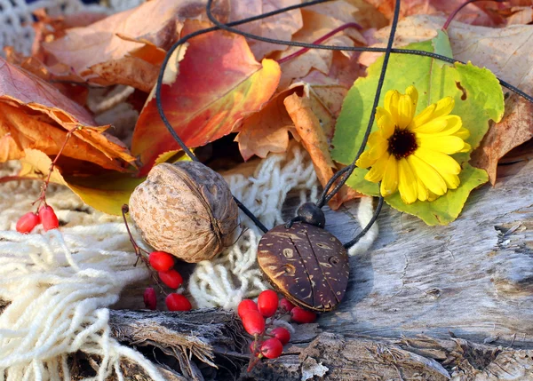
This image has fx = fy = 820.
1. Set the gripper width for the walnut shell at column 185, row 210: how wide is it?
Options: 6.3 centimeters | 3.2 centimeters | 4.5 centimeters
3.2 centimeters
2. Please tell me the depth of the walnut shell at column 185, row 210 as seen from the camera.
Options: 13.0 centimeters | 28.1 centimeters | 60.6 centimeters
28.1 centimeters
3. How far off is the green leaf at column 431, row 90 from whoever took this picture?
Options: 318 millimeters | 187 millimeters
318 millimeters
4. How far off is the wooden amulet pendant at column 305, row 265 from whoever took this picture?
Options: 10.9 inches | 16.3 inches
10.9 inches
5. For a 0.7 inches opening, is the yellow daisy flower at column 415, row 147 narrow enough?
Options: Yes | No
No
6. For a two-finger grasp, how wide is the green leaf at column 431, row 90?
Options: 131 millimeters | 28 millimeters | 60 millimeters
60 millimeters
